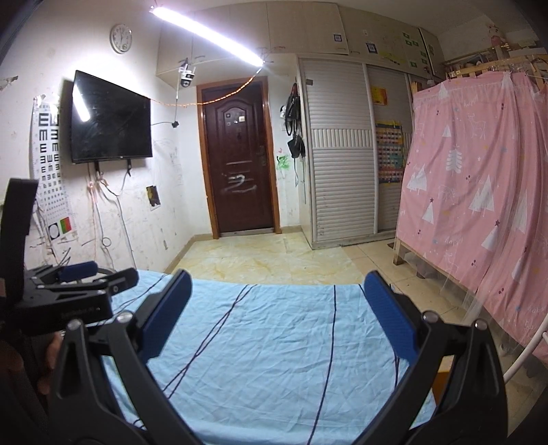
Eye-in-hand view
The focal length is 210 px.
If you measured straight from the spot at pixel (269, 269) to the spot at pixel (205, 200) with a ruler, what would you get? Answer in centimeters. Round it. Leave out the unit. 133
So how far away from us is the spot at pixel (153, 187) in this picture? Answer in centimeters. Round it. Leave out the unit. 176
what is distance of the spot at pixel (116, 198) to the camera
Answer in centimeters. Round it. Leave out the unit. 117
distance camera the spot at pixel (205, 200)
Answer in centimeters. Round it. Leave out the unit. 264
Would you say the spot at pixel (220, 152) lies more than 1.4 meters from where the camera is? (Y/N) Y.
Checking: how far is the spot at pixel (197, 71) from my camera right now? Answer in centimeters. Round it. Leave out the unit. 178
